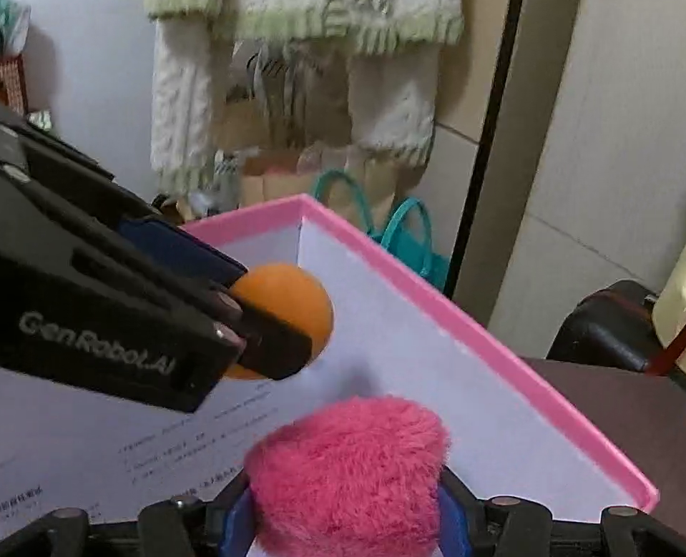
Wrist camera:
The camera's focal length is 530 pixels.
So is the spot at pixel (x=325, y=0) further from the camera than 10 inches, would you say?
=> yes
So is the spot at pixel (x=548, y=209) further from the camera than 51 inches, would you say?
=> no
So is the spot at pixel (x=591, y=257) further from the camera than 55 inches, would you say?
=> no
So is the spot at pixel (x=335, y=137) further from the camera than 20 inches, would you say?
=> yes
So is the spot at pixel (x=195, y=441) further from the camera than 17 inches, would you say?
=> no
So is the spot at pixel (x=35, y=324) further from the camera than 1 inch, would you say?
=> yes
